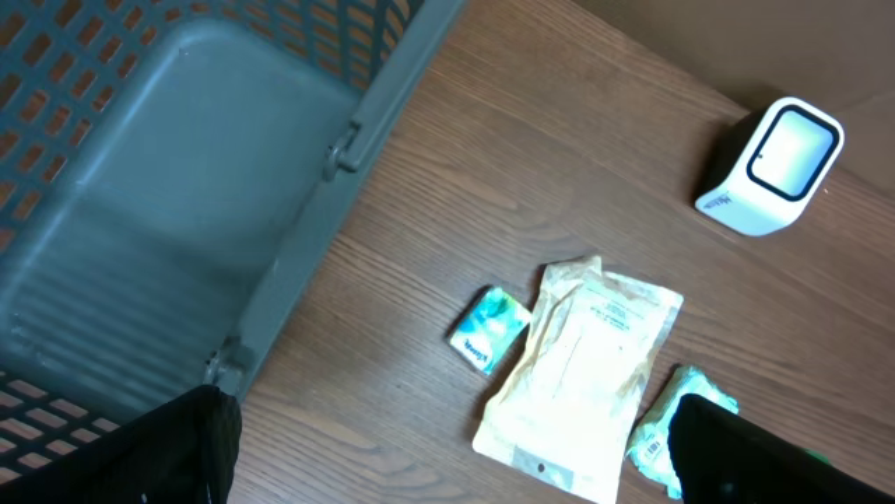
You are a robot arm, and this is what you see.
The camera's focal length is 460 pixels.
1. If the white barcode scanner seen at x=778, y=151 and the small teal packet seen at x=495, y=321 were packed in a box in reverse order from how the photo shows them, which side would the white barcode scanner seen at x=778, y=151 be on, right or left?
left
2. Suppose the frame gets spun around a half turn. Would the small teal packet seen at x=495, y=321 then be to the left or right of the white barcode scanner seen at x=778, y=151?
right
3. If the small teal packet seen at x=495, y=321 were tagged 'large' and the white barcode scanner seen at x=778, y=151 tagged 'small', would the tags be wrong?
yes
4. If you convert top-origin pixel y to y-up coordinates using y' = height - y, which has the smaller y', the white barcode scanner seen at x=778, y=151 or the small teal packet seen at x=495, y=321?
the small teal packet
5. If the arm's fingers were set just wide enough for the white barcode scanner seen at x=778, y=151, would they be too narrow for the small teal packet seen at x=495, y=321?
no
